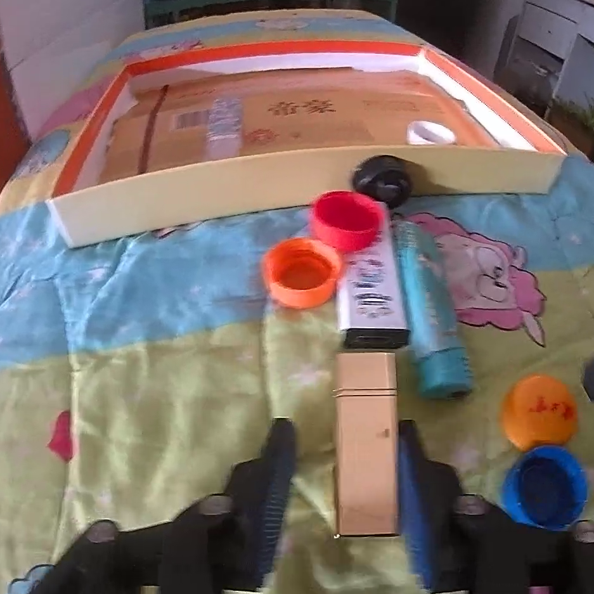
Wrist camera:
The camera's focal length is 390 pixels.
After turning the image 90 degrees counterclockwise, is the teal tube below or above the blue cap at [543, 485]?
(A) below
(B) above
A
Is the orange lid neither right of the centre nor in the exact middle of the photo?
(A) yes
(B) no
B
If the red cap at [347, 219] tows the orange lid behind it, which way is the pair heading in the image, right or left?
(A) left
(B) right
A
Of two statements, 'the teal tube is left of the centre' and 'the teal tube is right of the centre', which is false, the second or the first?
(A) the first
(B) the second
A
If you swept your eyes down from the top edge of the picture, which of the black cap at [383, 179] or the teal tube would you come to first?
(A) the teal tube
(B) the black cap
B
